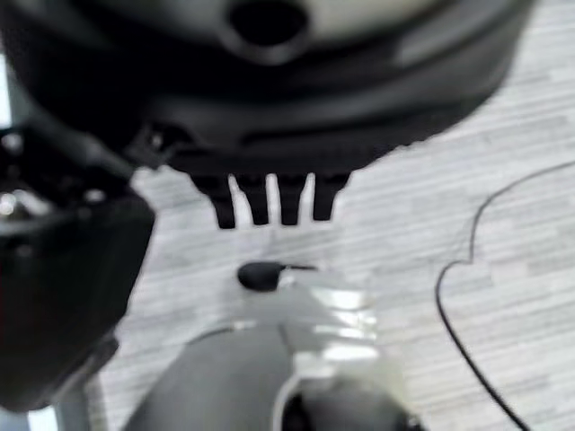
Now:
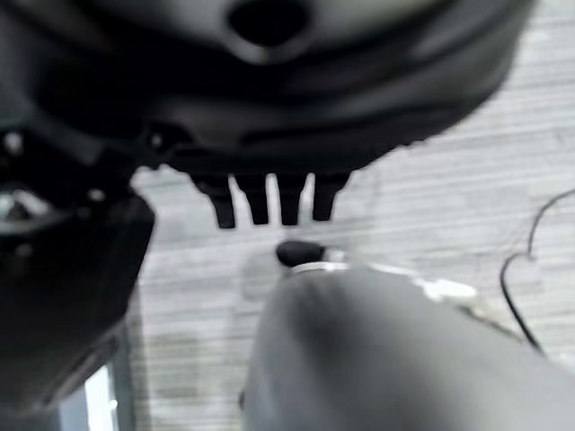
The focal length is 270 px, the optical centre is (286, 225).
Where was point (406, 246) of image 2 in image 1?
[362, 257]
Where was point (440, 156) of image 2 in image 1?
[383, 167]
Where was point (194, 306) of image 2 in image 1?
[148, 349]
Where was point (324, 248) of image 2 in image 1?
[283, 267]
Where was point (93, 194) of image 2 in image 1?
on the gripper
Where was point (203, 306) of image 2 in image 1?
[159, 347]
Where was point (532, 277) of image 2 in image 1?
[481, 273]
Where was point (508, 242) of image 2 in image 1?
[455, 242]
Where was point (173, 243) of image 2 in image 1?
hidden
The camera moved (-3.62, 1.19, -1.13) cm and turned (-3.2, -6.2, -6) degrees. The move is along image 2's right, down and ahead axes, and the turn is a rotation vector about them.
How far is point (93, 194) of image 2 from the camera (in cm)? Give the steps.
In image 1: it moves with the camera, so can't triangulate
Depth ≈ 7.6 cm
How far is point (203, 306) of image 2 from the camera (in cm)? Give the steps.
In image 1: (159, 347)
Lens distortion: small
Without the rotation = (159, 347) rotated by (3.2, 6.2, 6) degrees = (185, 313)
Parallax in x = 185 - 203 = -18 px
Pixels from centre = 185 - 286 = -101 px
Depth = (focal length · move right - pixels from centre · move ahead) / parallax = (270 · (-3.62) - (-101) · (-1.13)) / (-18) = (-977.4 - 114.13) / (-18) = -1091.53 / (-18) = 60.6 cm
